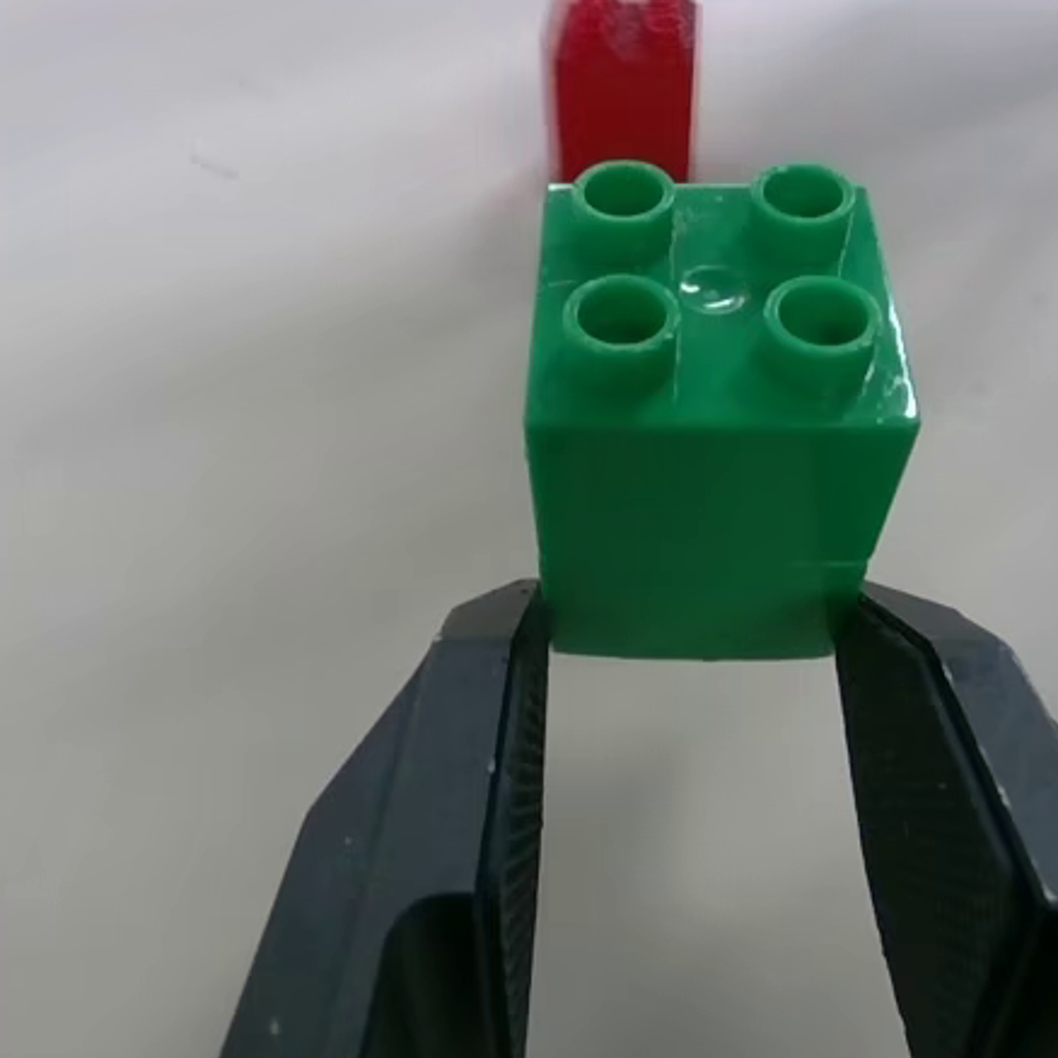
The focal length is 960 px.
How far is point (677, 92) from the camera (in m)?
0.214
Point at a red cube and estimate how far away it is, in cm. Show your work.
Pixel: (626, 80)
Endpoints: (547, 77), (694, 77)
Span in pixels = 694 − 547 = 147 px
Actual span ≈ 3.3 cm
Depth = focal length × actual span ÷ span in pixels = 960 × 3.3 ÷ 147 = 21.6 cm
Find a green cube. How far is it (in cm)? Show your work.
Pixel: (718, 407)
Endpoints: (525, 409), (916, 415)
Span in pixels = √((916 − 525)² + (415 − 409)²) = 391 px
Actual span ≈ 3.2 cm
Depth = focal length × actual span ÷ span in pixels = 960 × 3.2 ÷ 391 = 7.9 cm
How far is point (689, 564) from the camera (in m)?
0.088
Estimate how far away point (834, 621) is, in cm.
9.5
